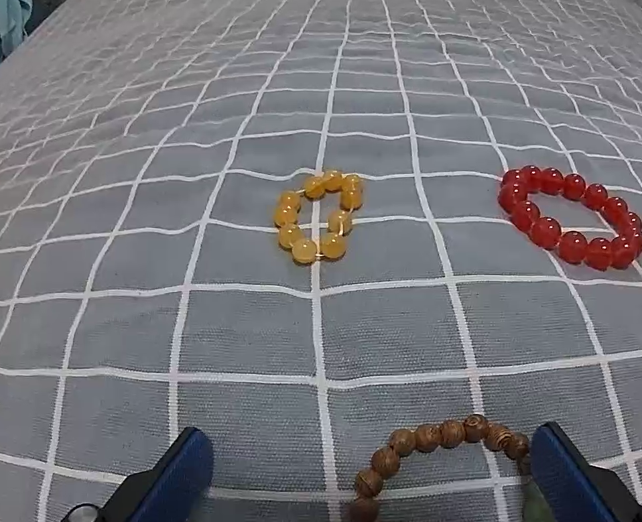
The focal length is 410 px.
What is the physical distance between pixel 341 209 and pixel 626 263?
131mm

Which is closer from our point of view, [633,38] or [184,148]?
[184,148]

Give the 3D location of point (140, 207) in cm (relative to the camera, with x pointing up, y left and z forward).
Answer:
(2.9, 8.9, 18.6)

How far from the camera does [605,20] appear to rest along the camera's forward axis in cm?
54.3

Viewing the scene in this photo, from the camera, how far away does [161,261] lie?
6.29 inches

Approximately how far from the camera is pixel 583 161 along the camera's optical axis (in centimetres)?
20.6

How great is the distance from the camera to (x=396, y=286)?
14.4 cm

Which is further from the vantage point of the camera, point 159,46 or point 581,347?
point 159,46

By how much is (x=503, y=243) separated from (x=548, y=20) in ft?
1.914

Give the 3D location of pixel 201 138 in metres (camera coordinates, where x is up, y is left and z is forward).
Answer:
(0.074, 0.072, 0.230)

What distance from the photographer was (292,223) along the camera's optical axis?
0.170 meters

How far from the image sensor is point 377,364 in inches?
4.92

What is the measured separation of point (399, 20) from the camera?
422 mm

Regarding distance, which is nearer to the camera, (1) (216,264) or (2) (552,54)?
(1) (216,264)

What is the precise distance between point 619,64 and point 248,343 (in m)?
0.568

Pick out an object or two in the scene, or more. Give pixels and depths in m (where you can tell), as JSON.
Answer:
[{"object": "wooden bead bracelet", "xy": [440, 517]}, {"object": "bed", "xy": [386, 86], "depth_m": 0.274}]

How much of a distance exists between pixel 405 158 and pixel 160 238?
12.5 cm

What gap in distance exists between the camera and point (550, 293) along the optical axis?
13.6 cm
